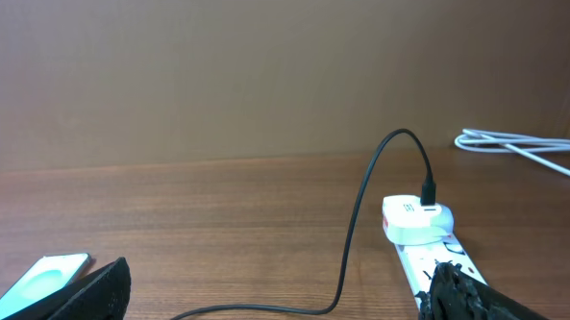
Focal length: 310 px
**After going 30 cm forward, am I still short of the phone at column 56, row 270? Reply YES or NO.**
NO

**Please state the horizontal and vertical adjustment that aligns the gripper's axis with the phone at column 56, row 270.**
26.4 cm left, 19.3 cm down

